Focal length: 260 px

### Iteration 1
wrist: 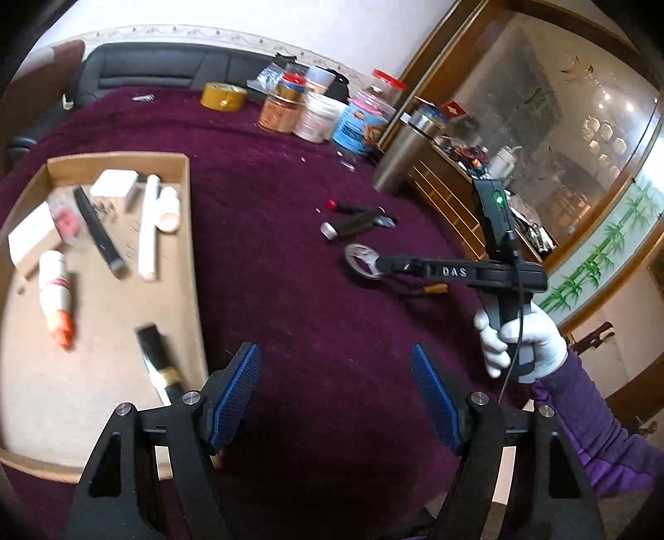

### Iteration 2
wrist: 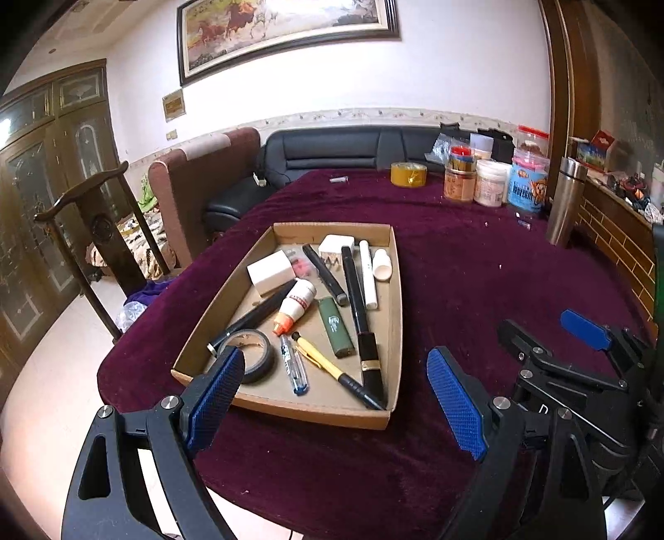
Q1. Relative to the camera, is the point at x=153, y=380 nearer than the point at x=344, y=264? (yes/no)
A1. Yes

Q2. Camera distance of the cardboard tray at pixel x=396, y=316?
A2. 24.8cm

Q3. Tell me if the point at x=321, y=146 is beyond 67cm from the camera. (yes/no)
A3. Yes

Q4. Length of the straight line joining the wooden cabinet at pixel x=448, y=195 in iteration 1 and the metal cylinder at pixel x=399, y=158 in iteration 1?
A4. 73.7cm

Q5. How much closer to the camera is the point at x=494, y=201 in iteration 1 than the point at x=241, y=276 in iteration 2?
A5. 14.5cm

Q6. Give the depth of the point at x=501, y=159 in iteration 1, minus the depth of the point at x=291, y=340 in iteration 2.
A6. 69.1cm

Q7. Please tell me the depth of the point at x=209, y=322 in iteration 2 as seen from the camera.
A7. 25.8cm

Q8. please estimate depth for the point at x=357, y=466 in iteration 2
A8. 15.5cm

